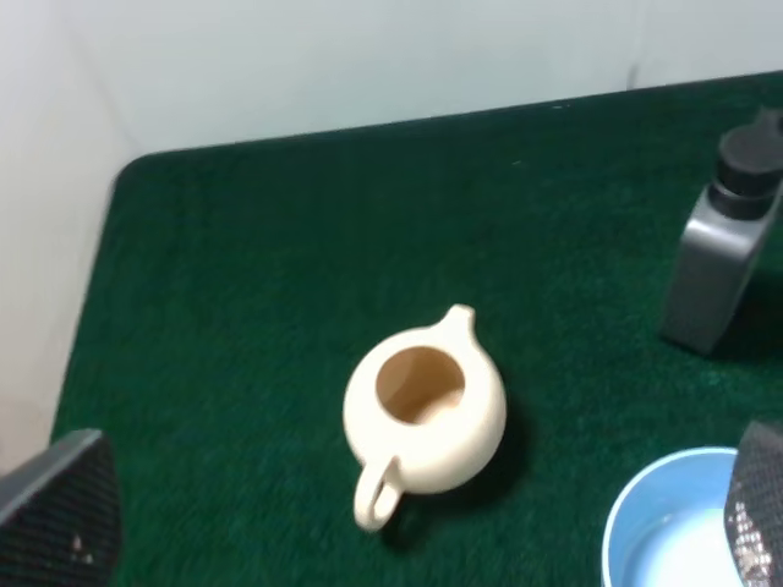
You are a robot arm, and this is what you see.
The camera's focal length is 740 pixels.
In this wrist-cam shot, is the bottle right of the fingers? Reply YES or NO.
YES

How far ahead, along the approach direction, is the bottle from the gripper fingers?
22cm

